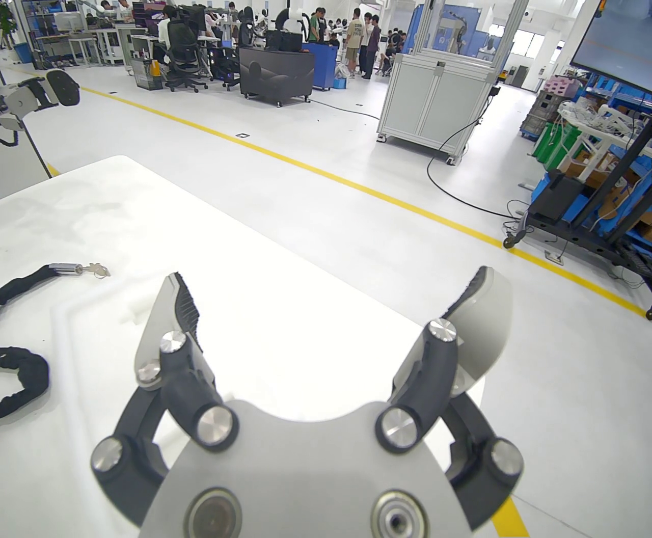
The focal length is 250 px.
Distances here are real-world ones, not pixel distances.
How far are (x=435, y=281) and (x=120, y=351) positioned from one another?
53.08 inches

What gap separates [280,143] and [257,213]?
1115 millimetres

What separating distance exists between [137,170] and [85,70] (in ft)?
17.727

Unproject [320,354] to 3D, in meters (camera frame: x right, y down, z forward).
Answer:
(0.000, 0.138, 0.340)

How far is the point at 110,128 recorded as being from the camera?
2154 mm

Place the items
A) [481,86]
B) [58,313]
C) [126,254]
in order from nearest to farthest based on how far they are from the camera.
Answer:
[58,313], [126,254], [481,86]

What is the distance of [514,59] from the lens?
534.1cm

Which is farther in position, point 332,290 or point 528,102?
point 528,102

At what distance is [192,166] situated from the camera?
5.950 feet

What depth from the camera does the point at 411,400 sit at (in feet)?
0.209

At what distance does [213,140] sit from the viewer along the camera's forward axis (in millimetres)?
2170

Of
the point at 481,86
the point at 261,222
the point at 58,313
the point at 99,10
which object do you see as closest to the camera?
the point at 58,313

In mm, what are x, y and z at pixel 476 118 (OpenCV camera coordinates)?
(1556, -1364, 2315)

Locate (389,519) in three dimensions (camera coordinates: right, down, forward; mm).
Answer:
(13, 50, 42)

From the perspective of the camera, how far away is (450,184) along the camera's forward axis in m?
2.258

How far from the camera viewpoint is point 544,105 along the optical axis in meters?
4.092

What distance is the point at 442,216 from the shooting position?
5.951ft

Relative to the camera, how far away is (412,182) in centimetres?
216.9

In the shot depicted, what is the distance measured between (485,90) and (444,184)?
0.974m

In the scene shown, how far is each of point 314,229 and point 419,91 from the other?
2061mm

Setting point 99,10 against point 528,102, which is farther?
point 528,102

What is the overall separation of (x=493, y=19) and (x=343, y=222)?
4.498 meters

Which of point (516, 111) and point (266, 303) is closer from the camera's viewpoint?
point (266, 303)
